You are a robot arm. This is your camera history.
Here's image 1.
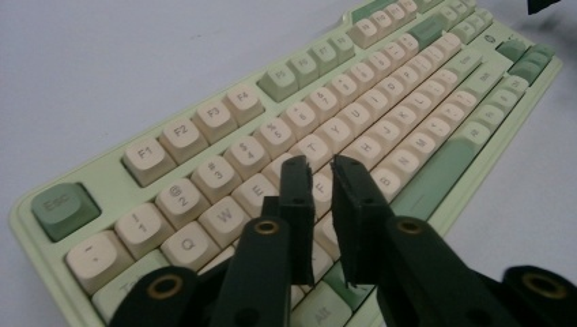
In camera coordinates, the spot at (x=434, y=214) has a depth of fifteen centimetres.
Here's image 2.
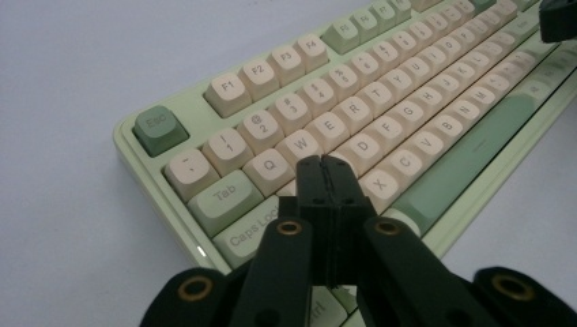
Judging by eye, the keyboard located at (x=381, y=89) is sixteen centimetres from the camera.
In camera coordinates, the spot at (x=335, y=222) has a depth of eight centimetres.
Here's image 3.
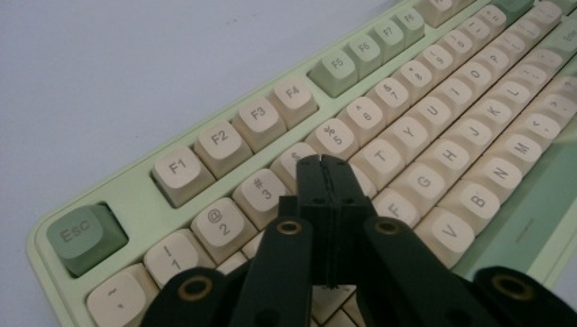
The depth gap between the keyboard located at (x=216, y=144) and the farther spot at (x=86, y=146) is four centimetres.
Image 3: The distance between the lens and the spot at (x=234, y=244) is ten centimetres.
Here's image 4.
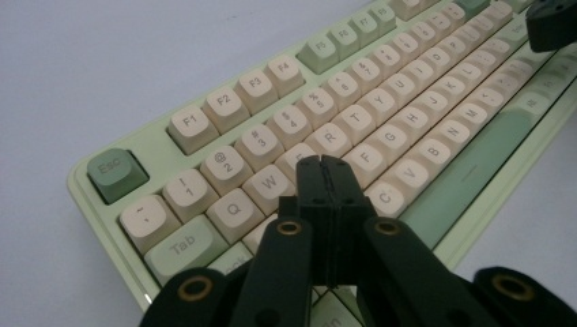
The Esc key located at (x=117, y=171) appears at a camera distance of twelve centimetres.
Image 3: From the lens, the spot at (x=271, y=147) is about thirteen centimetres away.
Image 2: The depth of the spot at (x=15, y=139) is sixteen centimetres.
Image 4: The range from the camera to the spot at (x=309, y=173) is nine centimetres.
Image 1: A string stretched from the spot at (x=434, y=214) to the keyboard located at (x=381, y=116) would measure seven centimetres.
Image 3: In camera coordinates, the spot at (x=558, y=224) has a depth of twelve centimetres.
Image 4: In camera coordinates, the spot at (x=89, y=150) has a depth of seventeen centimetres.
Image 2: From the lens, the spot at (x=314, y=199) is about eight centimetres away.
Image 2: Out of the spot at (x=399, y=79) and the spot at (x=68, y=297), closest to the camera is the spot at (x=68, y=297).
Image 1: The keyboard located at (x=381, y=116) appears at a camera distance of eighteen centimetres.
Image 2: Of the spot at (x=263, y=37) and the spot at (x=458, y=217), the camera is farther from the spot at (x=263, y=37).
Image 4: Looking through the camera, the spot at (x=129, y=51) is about twenty-two centimetres away.
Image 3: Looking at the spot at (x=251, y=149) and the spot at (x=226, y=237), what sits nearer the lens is the spot at (x=226, y=237).
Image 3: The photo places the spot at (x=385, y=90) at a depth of fourteen centimetres.
